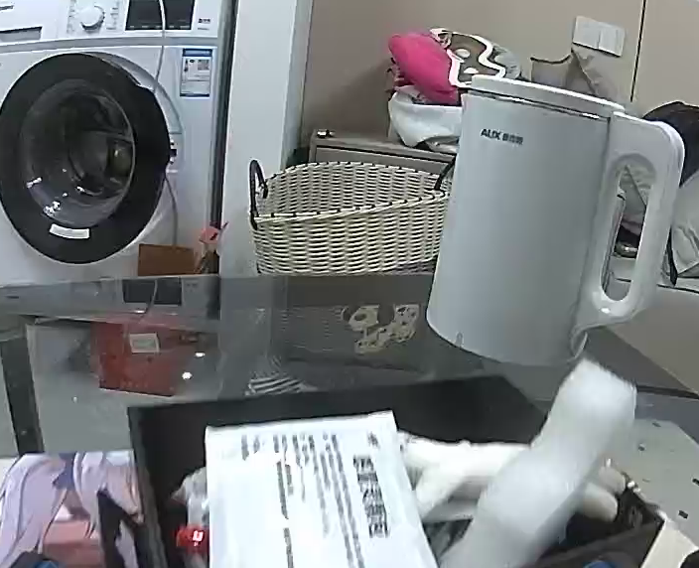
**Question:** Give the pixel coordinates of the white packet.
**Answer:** 316,512

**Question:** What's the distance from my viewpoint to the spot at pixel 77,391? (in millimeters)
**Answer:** The depth is 376 mm.

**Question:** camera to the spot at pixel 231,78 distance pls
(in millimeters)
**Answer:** Roughly 1298 mm from the viewpoint.

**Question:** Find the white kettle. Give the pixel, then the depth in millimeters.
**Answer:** 546,228, 458 mm

